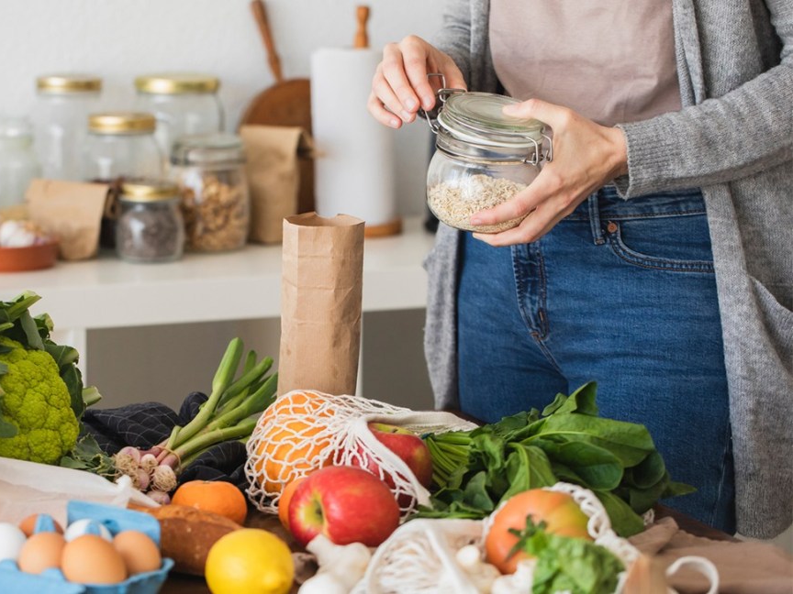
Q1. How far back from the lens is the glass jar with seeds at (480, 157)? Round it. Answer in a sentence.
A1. The scene depth at the glass jar with seeds at (480, 157) is 1.5 meters.

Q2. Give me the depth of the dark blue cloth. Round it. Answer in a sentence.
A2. The dark blue cloth appears at a camera distance of 1.6 meters.

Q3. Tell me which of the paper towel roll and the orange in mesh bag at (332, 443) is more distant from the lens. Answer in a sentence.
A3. Comparing the orange in mesh bag at (332, 443) and the paper towel roll, the more distant object is the paper towel roll.

